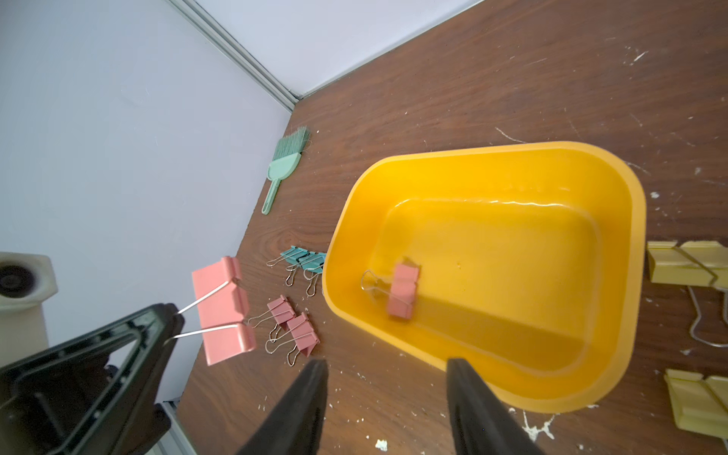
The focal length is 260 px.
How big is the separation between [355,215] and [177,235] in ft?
1.505

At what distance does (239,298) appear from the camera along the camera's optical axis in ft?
0.459

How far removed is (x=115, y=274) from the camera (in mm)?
474

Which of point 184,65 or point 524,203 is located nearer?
point 524,203

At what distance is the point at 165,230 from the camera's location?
527 mm

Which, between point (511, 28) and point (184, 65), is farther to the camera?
point (184, 65)

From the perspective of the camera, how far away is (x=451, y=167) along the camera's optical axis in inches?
9.69

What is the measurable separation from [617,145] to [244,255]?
1.969 ft

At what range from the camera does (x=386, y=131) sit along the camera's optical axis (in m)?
0.424

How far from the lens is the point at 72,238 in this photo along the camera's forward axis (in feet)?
1.438

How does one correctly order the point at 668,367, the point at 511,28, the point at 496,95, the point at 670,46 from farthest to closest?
1. the point at 511,28
2. the point at 496,95
3. the point at 670,46
4. the point at 668,367

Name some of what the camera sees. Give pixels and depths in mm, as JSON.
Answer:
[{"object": "storage box", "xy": [631, 243], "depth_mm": 140}]

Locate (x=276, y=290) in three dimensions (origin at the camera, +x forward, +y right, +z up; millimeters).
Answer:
(432, -164, -96)

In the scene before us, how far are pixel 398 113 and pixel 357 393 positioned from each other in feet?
1.248

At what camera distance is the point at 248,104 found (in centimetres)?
65.3

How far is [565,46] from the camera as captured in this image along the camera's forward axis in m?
0.290

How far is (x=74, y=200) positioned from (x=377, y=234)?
0.537 metres

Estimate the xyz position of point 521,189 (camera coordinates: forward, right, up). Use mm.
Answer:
(231, 133, 33)
